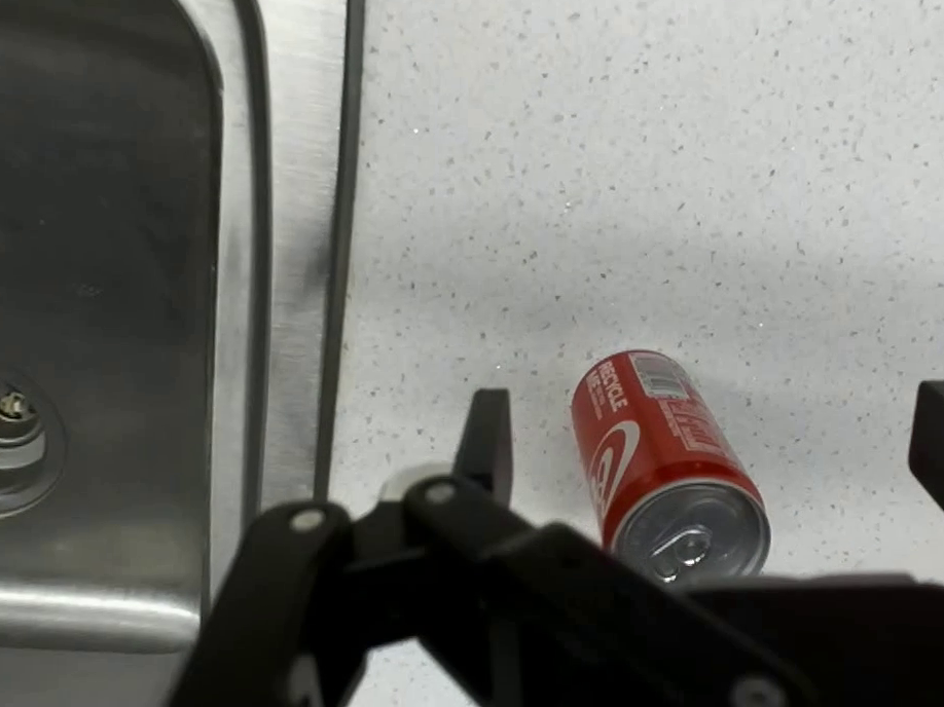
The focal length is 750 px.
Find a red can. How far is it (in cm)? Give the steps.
Location: (652, 431)
Edge pixels: (591, 488), (732, 451)
Span in the image = √((732 − 591)² + (488 − 451)²) = 146 px
True span ≈ 5.1 cm
Distance = focal length × true span ÷ span in the image = 750 × 5.1 ÷ 146 = 26.2 cm
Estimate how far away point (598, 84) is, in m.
0.288
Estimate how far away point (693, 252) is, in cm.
32.0
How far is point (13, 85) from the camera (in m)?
0.373
